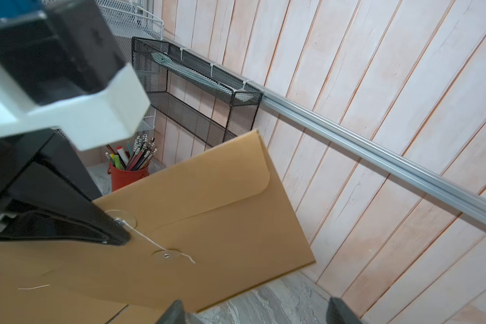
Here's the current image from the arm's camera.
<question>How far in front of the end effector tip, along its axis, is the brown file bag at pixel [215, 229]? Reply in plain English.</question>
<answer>Along the tool axis, the brown file bag at pixel [215, 229] sits beyond the tool tip by 8.7 cm.</answer>
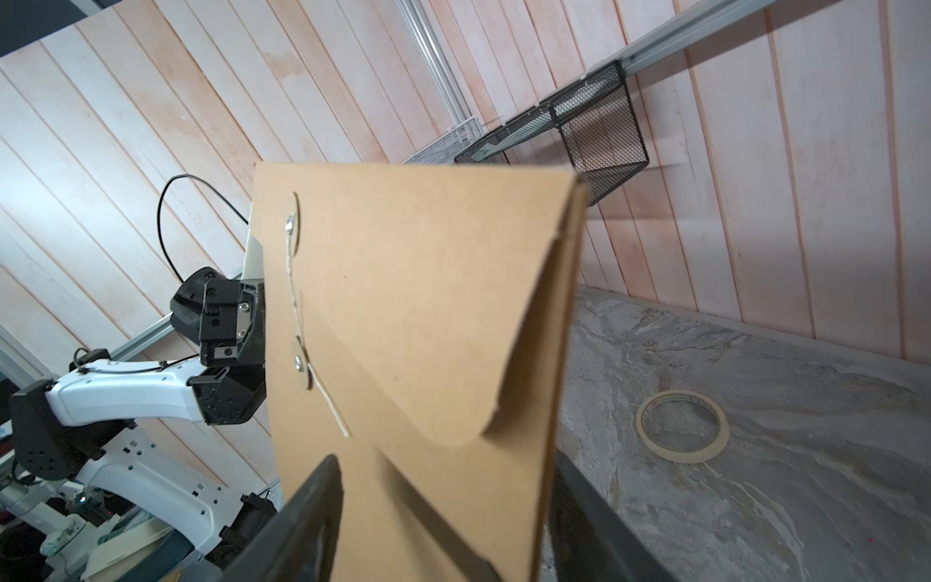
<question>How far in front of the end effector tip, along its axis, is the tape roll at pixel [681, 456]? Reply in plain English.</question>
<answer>Along the tool axis, the tape roll at pixel [681, 456] sits beyond the tool tip by 18.8 cm.</answer>
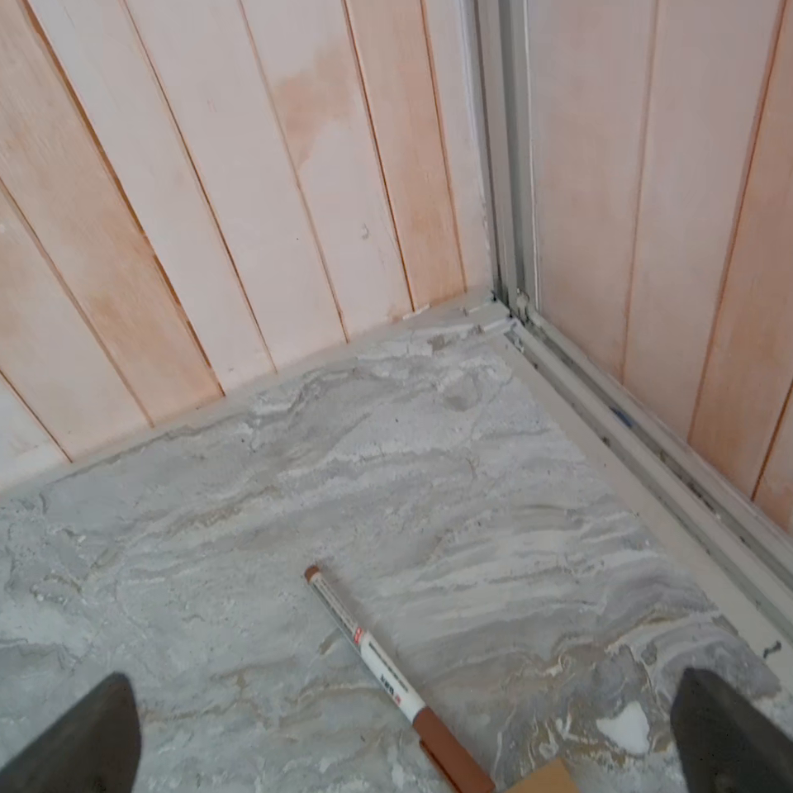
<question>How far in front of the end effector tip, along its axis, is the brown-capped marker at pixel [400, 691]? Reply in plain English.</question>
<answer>Along the tool axis, the brown-capped marker at pixel [400, 691] sits beyond the tool tip by 12.0 cm.</answer>
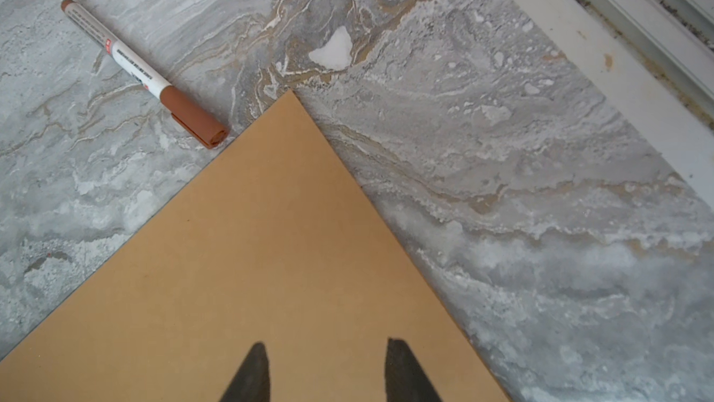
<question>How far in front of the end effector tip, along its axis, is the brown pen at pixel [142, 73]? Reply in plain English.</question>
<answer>Along the tool axis, the brown pen at pixel [142, 73] sits beyond the tool tip by 13.0 cm.</answer>
